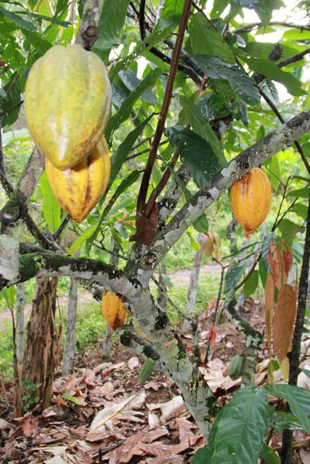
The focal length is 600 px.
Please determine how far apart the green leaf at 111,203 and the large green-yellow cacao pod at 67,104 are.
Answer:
46.2 cm.
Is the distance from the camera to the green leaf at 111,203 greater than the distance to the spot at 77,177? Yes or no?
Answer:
Yes.
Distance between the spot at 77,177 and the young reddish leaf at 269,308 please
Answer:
81.6 cm.
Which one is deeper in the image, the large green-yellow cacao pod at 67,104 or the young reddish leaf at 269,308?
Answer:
The young reddish leaf.
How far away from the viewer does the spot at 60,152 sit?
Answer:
87.3 cm.
